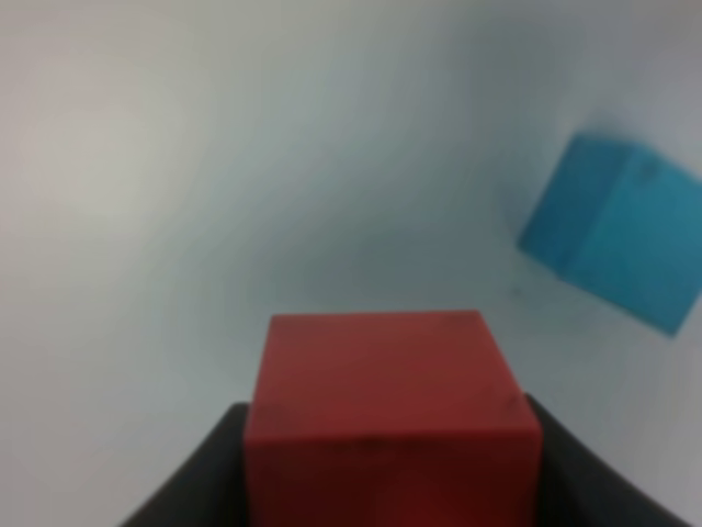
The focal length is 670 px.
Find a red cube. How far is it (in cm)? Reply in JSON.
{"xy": [389, 416], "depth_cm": 10.9}
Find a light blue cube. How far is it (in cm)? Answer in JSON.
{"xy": [614, 231], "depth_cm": 18.7}
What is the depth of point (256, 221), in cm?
21.5
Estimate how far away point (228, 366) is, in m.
0.225
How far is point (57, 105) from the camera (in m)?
0.199
